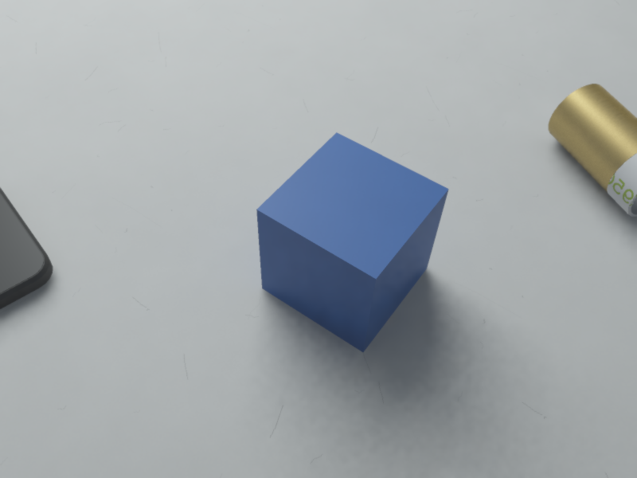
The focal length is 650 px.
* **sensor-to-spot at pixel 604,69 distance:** 0.38 meters
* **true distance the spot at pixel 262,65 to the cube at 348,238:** 0.18 meters
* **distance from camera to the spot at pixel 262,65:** 0.37 meters
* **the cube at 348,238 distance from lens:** 0.23 meters
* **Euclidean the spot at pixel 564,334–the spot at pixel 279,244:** 0.13 meters
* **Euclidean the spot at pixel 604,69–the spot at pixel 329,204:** 0.23 meters
